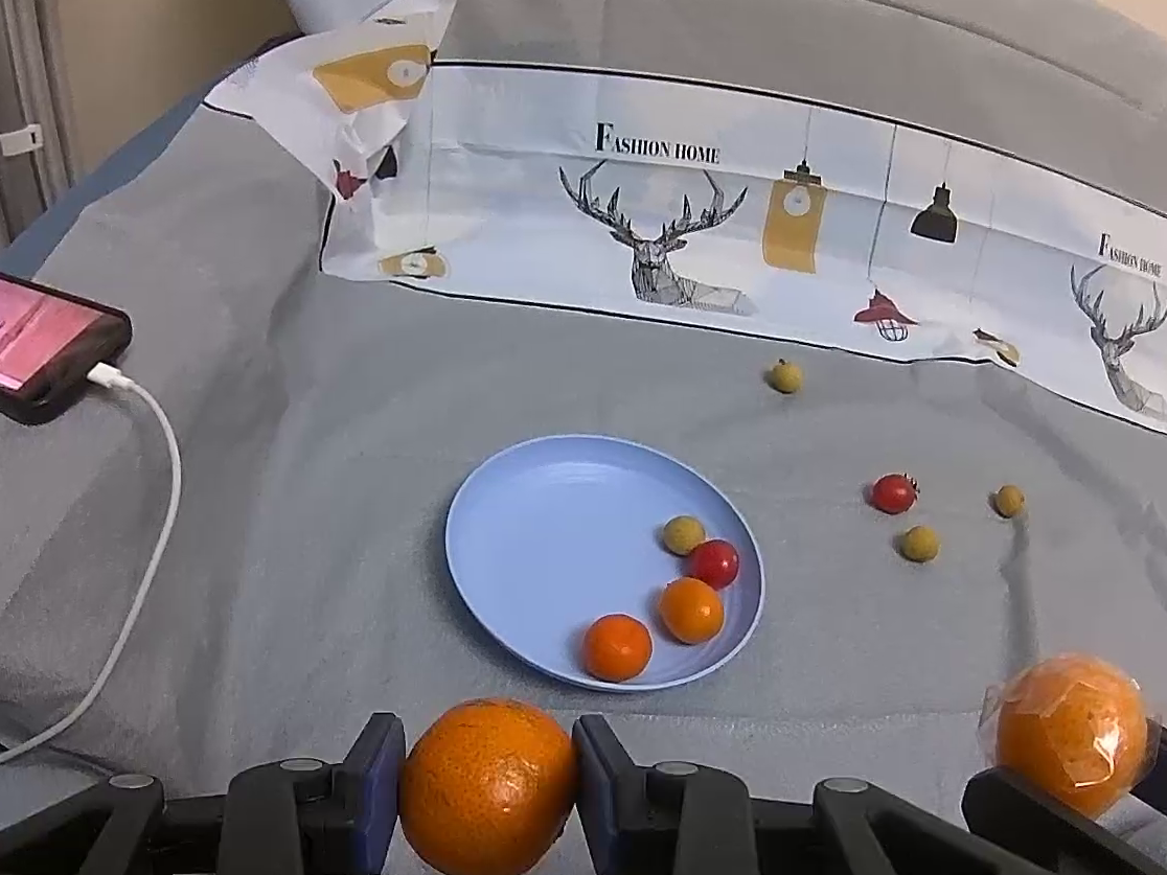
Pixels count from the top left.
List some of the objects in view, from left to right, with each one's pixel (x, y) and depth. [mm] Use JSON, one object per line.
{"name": "light blue plate", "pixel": [547, 537], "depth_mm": 484}
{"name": "small green fruit", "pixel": [681, 534], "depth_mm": 480}
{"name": "red cherry tomato", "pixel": [715, 562], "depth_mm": 460}
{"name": "small green fruit", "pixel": [785, 376], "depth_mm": 608}
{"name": "red cherry tomato", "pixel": [894, 493], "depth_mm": 524}
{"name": "small green fruit", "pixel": [920, 544], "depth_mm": 498}

